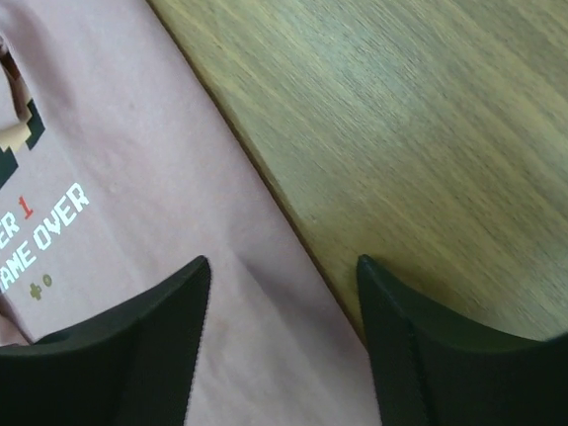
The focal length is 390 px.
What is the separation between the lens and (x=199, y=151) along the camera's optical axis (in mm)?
168

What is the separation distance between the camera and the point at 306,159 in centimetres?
15.6

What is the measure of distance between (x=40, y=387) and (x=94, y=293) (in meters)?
0.179

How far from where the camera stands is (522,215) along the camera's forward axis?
0.127 meters

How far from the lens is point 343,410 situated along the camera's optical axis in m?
0.166

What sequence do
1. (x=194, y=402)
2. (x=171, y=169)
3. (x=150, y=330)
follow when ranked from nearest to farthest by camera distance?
(x=150, y=330) → (x=171, y=169) → (x=194, y=402)

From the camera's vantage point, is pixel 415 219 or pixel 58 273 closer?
pixel 415 219

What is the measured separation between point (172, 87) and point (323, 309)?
0.115 m

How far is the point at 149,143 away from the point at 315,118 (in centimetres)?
7.8

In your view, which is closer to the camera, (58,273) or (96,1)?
(96,1)

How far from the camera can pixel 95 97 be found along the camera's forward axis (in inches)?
7.33

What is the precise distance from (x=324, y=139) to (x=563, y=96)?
0.262ft

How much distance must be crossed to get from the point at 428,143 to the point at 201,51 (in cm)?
10.4

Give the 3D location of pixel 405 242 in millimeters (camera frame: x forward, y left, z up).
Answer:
(144, -46, -11)

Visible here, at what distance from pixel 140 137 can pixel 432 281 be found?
0.140 metres

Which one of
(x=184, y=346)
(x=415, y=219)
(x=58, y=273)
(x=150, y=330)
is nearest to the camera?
(x=150, y=330)

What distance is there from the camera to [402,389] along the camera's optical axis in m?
0.090

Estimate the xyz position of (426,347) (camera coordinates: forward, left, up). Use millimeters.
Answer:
(73, -27, -26)

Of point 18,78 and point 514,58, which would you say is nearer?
point 514,58

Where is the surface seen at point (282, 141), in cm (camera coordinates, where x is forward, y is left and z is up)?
(16.0, 0.1, 2.9)

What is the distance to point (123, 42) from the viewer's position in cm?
17.5

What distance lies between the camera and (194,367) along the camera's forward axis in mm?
131

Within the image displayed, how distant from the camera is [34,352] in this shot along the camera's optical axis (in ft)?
0.209
